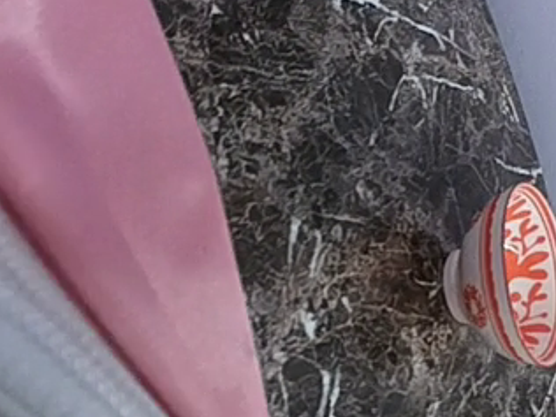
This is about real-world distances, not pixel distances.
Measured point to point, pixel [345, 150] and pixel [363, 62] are 7.0 centimetres apart.
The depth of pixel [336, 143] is 32.5 centimetres.
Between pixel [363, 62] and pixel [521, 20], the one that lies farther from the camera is pixel [521, 20].
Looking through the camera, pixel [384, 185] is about 34.9 centimetres away.
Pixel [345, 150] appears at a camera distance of 32.9 centimetres.
